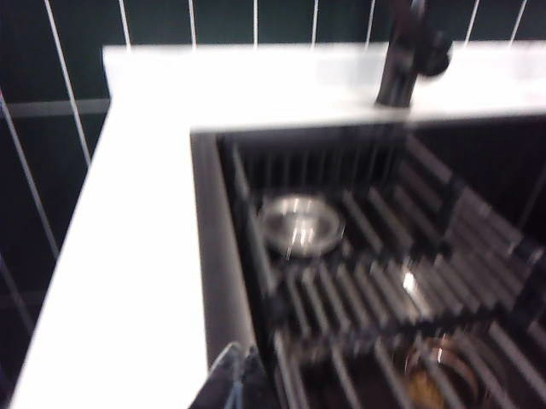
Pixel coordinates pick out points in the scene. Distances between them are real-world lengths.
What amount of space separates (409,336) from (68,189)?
486 mm

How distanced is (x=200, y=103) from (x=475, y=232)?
1.143 feet

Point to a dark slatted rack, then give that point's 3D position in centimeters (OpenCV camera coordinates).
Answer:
[375, 272], at (8.5, 5.9, 34.5)

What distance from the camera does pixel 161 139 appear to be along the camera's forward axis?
40.2cm

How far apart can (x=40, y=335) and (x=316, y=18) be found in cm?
46.2

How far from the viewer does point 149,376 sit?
182 mm

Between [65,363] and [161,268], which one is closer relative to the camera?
[65,363]

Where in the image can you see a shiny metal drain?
[299, 223]

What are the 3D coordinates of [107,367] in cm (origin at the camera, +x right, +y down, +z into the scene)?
(-8.2, 7.7, 18.5)

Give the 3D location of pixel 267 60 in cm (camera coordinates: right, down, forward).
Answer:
(-1.7, -19.0, 50.7)

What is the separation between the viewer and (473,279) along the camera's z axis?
1.114 feet

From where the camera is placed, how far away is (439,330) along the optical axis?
0.965ft

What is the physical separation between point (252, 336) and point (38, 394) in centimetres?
10.0

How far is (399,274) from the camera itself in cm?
34.4

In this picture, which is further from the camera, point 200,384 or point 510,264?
point 510,264

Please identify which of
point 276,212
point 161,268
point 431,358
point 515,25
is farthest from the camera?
point 515,25

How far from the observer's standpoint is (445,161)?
486mm

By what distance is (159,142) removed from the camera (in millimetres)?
396

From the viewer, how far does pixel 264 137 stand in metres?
0.396
